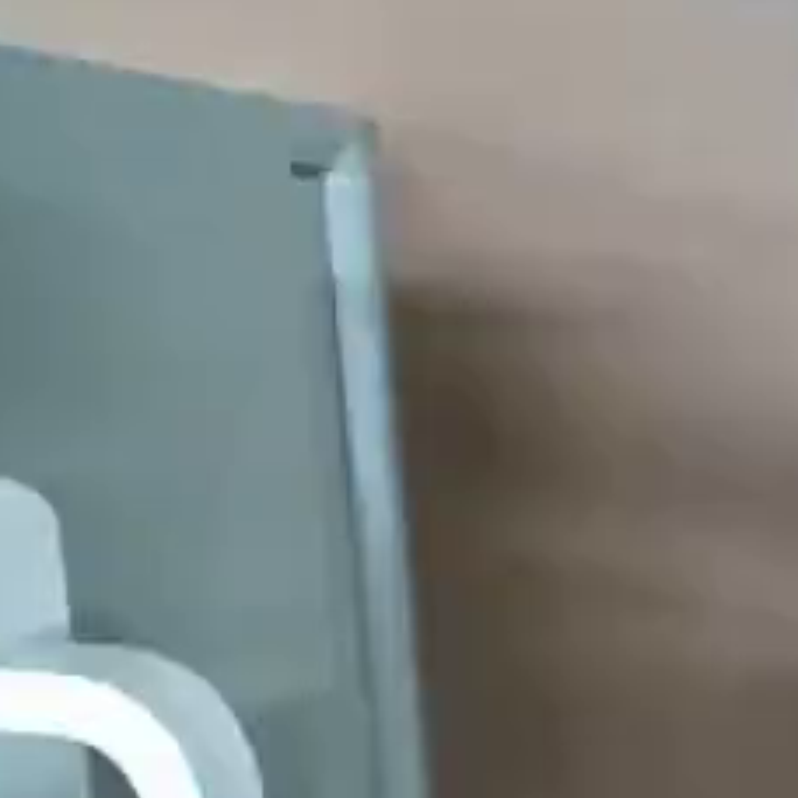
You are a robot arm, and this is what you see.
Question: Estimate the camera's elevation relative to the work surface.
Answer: The camera is 0.372 metres above the work surface.

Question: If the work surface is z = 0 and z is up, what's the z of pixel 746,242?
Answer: Relative to the work surface, the height of pixel 746,242 is 0.000 metres.

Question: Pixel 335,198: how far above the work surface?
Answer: Relative to the work surface, the height of pixel 335,198 is 0.017 metres.

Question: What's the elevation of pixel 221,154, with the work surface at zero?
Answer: Measured up from the work surface, pixel 221,154 is at 0.081 metres.

